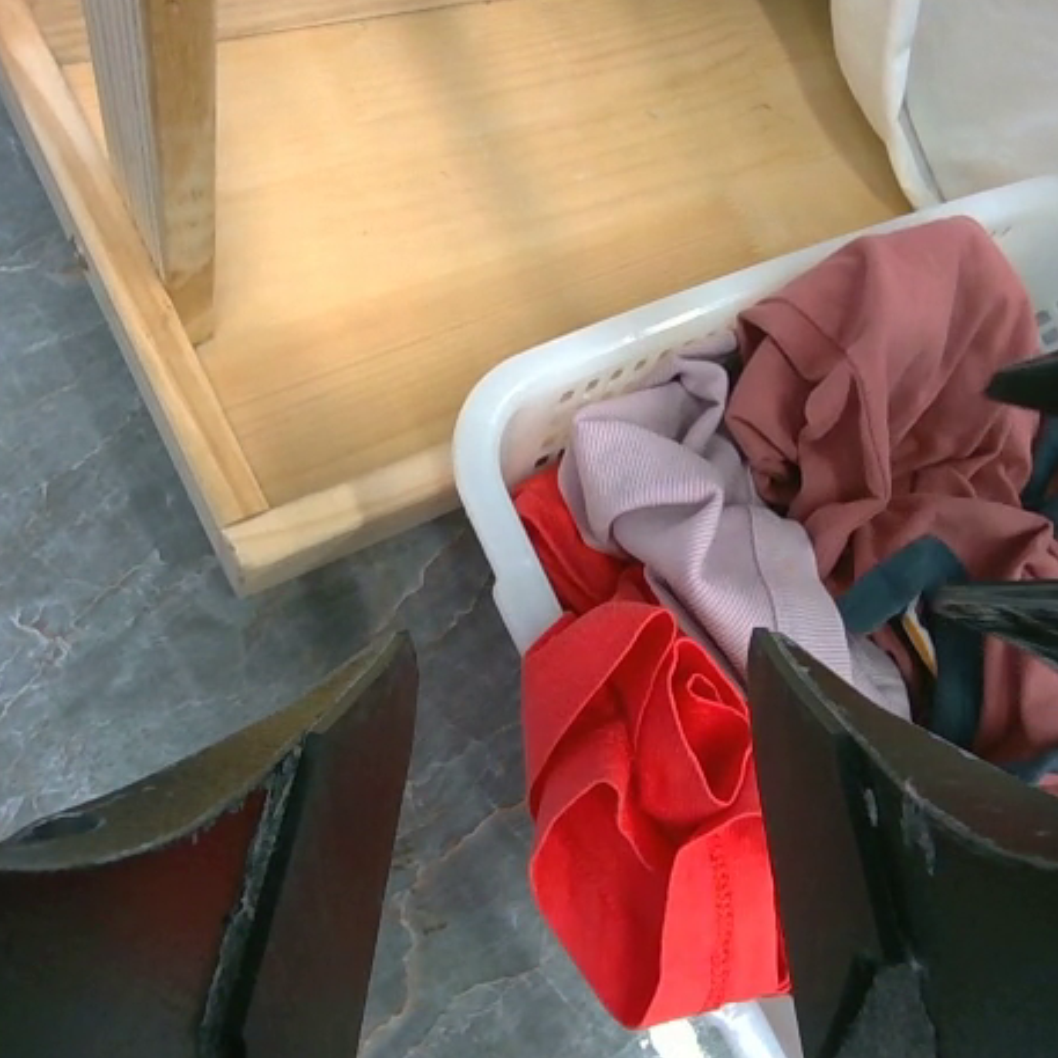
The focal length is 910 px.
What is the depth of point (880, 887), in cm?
8.1
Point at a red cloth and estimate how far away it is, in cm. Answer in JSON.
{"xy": [651, 869], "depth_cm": 23.1}
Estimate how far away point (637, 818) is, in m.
0.235
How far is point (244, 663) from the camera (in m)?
0.331
